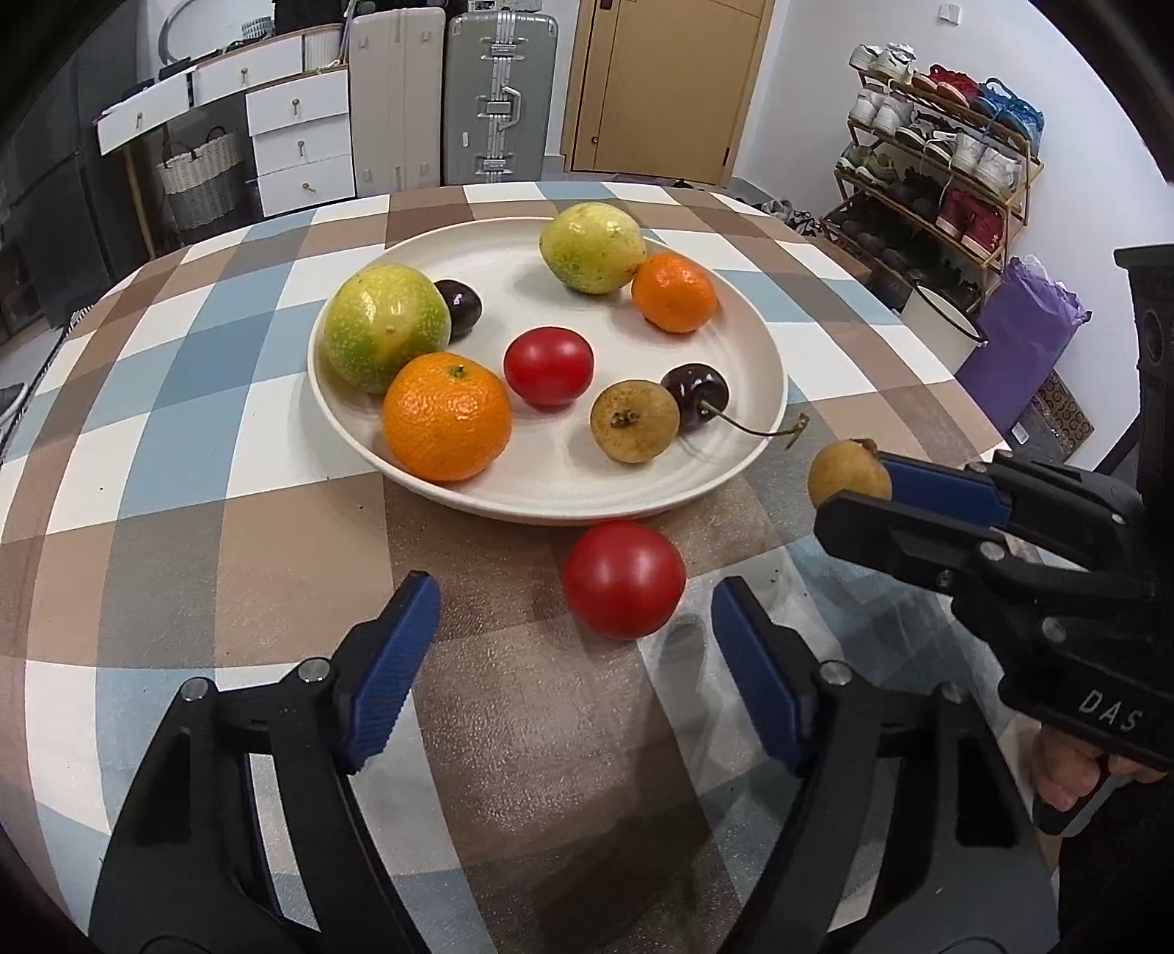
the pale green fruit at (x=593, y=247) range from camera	23.6 cm
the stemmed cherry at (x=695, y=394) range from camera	19.1 cm
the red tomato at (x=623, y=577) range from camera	12.6 cm
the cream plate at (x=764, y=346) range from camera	21.8 cm
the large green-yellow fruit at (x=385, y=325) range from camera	15.7 cm
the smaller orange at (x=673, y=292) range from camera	23.0 cm
